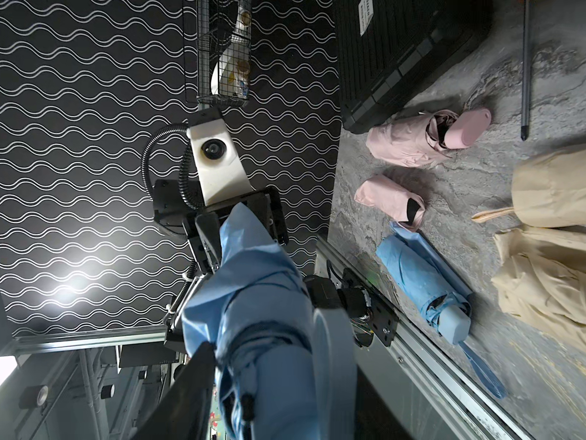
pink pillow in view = no
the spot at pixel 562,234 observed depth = 273 millimeters
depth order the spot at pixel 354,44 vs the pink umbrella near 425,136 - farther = the spot at pixel 354,44
